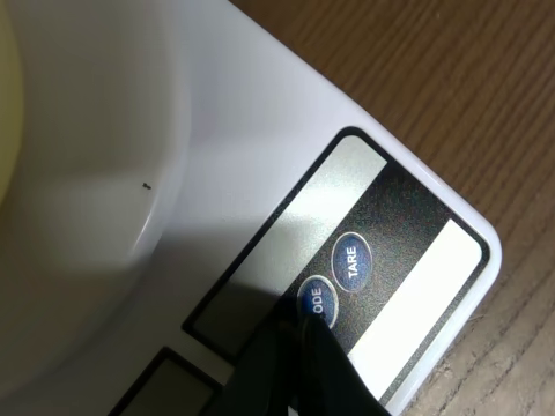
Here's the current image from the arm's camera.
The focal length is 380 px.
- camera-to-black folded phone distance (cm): not visible
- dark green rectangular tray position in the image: no dark green rectangular tray visible
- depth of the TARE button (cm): 10
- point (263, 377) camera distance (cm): 7
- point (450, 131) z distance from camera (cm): 12
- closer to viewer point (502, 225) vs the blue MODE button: blue MODE button
